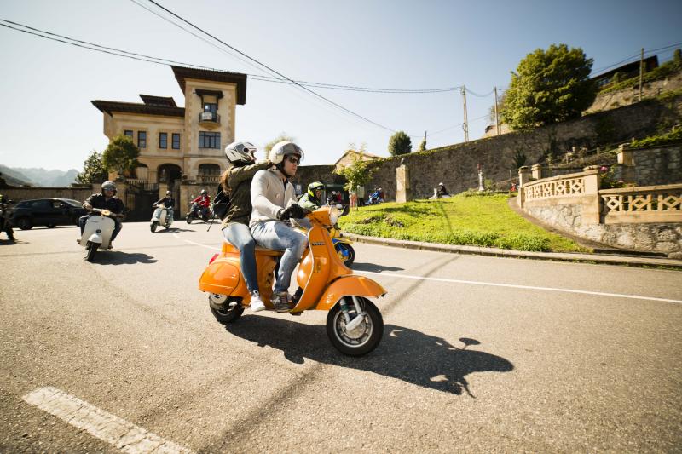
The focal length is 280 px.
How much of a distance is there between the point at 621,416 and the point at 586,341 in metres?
1.35

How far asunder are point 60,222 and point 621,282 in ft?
83.1

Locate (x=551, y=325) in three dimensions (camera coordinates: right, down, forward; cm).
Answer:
(248, 117, 337)

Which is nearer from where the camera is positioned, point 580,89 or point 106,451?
point 106,451

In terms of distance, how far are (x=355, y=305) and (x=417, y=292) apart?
2382 millimetres

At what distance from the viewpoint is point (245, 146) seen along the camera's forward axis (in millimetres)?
3559

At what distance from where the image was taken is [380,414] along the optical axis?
1857mm

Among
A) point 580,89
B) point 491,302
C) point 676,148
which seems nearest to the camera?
point 491,302

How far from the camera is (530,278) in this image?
5.71 m

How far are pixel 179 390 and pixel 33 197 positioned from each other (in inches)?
1459

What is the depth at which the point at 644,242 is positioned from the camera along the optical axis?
28.2ft

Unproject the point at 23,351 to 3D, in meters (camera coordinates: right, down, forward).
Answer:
(-2.86, 1.12, 2.56)

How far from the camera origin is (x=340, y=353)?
2715 millimetres

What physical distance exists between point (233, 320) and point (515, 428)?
2.92m

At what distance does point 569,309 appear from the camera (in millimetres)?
3926

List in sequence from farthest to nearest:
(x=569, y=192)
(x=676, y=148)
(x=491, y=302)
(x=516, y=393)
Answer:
(x=676, y=148), (x=569, y=192), (x=491, y=302), (x=516, y=393)

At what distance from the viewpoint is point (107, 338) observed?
9.52 ft

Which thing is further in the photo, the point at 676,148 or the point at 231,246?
the point at 676,148

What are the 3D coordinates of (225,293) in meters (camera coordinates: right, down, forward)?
(-1.24, 0.71, 3.05)

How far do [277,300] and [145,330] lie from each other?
158 cm

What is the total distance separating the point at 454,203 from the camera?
1734cm

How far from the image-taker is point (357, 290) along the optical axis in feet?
8.29
